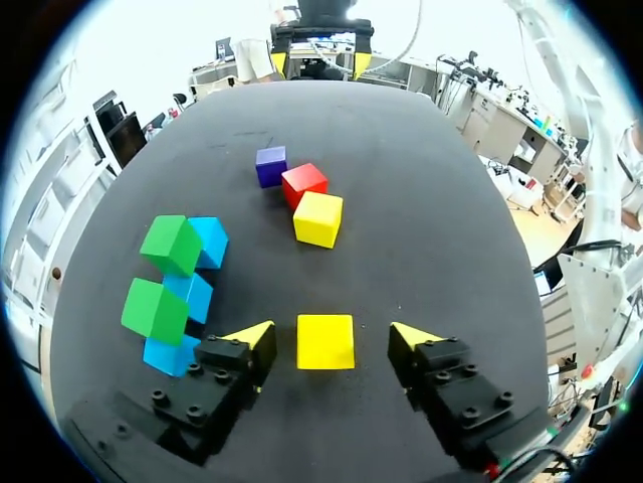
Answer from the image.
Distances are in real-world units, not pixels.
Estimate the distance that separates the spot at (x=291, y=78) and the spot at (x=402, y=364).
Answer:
Approximately 2351 millimeters
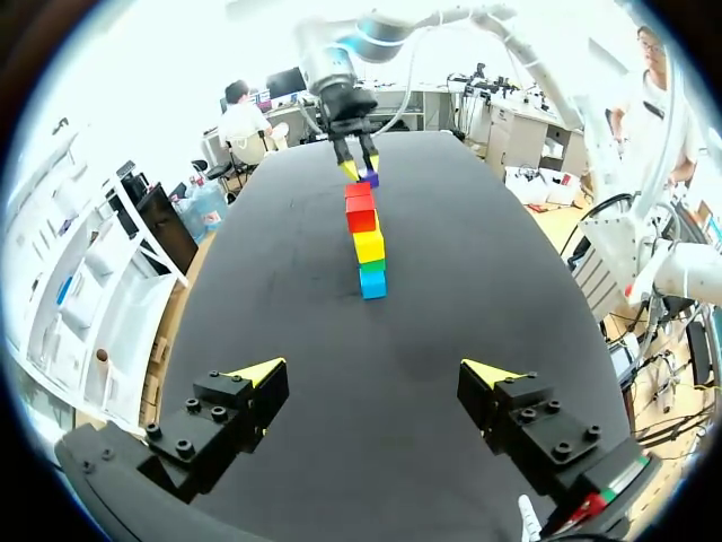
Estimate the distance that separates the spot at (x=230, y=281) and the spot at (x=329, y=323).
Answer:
Approximately 204 millimeters
